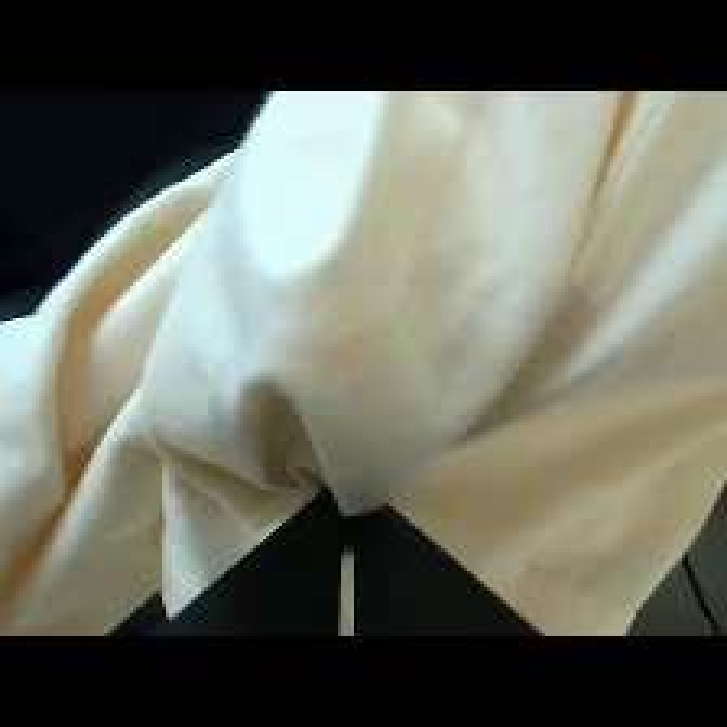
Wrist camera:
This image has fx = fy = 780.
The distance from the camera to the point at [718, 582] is 219 millimeters.
